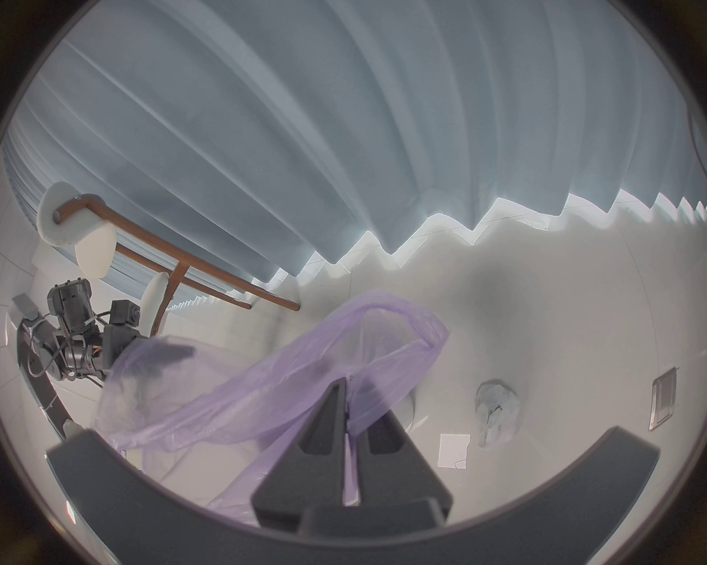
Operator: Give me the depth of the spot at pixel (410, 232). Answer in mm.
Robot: It's roughly 502 mm from the lens.
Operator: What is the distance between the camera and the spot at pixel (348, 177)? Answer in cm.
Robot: Maybe 34.6 cm.
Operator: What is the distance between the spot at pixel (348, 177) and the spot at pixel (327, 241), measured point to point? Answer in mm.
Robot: About 225 mm apart.
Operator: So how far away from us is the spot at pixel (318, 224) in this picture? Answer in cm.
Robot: 49.7 cm, roughly.
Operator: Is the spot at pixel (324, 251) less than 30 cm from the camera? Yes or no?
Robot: no
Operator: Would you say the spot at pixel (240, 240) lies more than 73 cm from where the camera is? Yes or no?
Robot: no
